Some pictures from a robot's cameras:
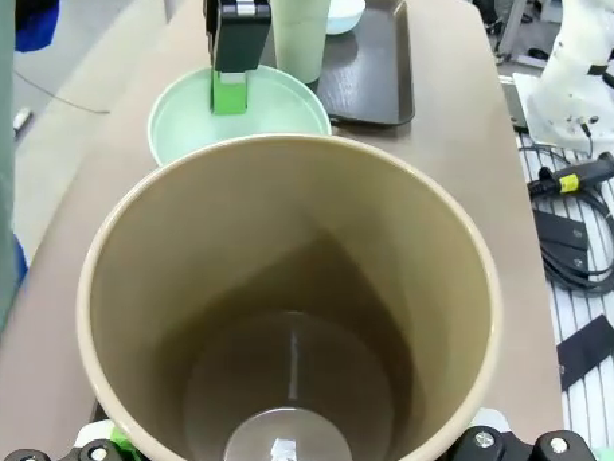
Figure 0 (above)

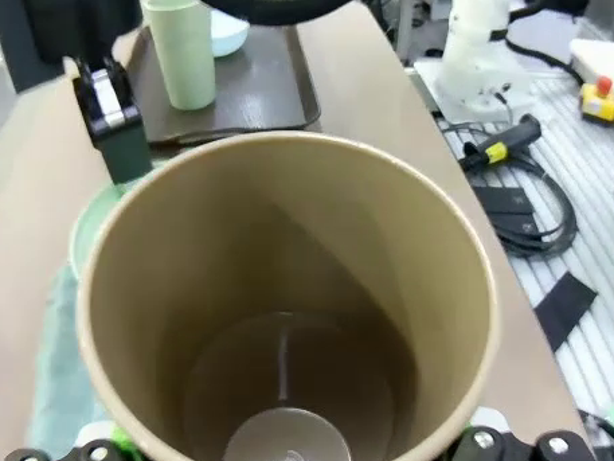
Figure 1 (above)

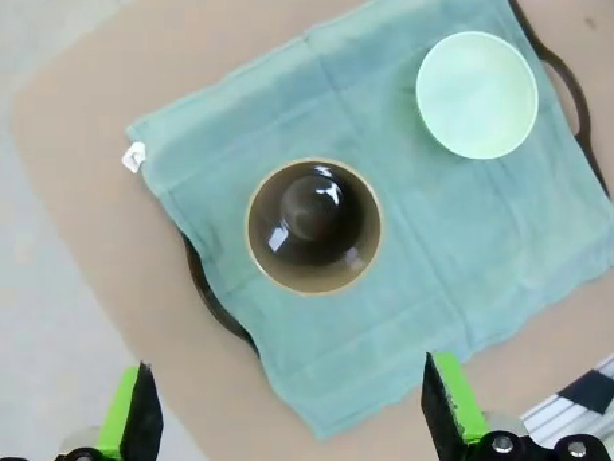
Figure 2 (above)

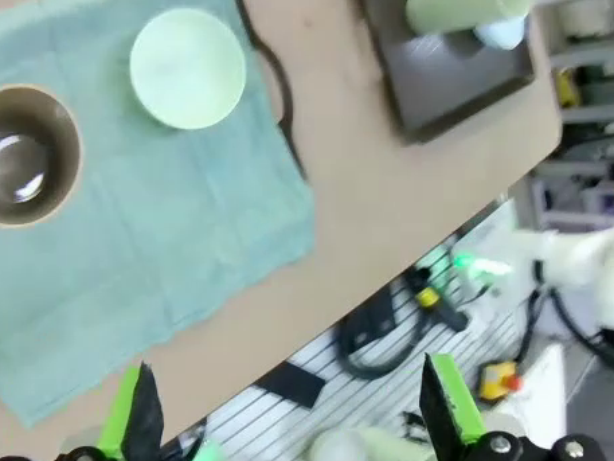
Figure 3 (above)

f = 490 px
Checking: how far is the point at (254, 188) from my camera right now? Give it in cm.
52.5
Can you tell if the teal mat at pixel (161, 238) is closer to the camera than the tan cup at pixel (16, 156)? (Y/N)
N.
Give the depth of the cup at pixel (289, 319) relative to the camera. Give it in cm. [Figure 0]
18.1
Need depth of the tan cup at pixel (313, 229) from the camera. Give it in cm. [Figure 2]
46.1
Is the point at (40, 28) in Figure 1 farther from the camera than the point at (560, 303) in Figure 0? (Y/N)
N.
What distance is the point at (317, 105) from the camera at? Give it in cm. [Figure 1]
62.4
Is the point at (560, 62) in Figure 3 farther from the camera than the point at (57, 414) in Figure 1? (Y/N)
Y.
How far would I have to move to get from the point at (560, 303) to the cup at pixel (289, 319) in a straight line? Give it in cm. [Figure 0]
62.9
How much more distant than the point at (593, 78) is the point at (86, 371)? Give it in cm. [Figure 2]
81.7
